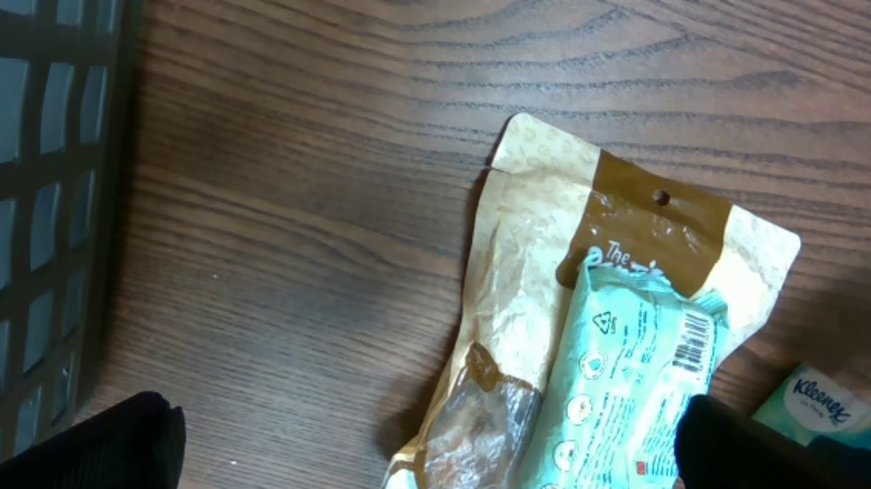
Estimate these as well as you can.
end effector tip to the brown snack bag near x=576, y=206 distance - 14.7 cm
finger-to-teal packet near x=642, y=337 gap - 14.5 cm
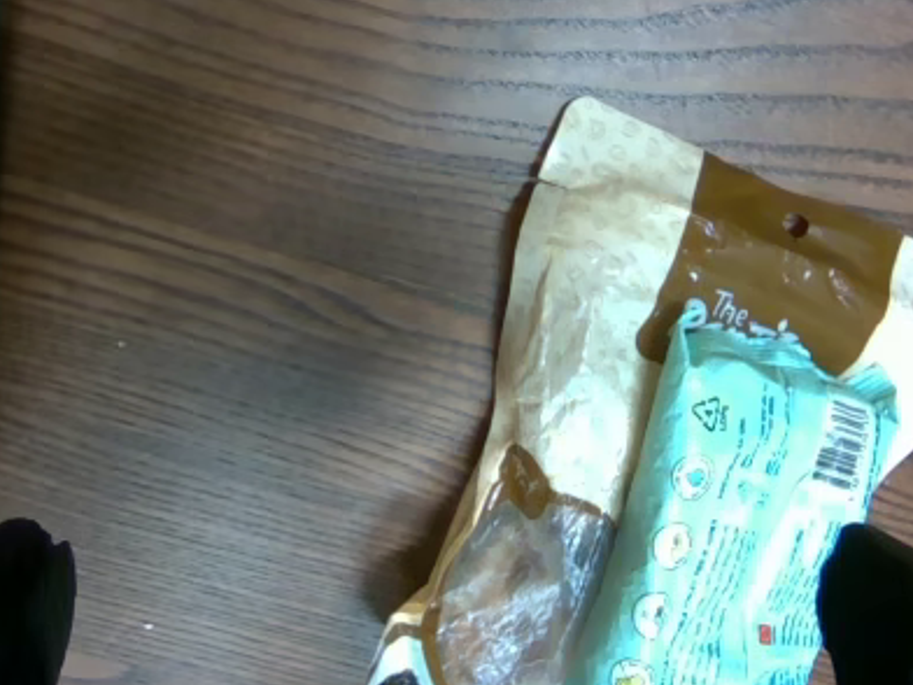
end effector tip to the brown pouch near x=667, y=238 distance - 14.5 cm
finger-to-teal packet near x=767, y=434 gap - 14.4 cm
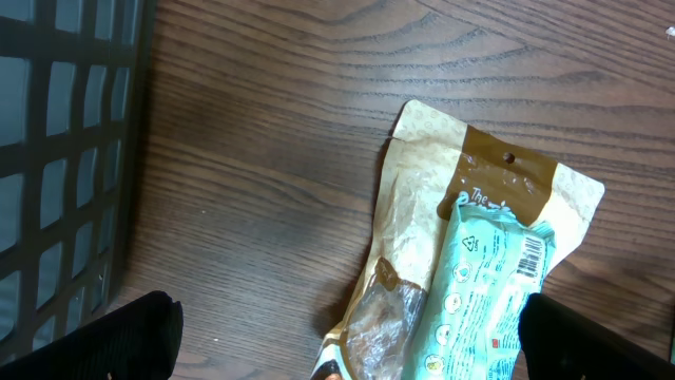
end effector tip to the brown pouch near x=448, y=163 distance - 14.5 cm
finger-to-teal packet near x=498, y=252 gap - 14.5 cm
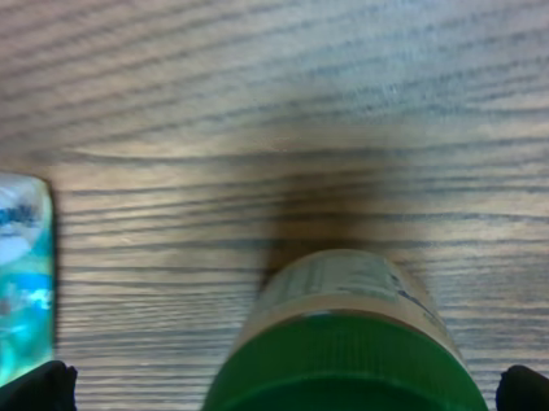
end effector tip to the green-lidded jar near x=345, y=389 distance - 2.9 cm
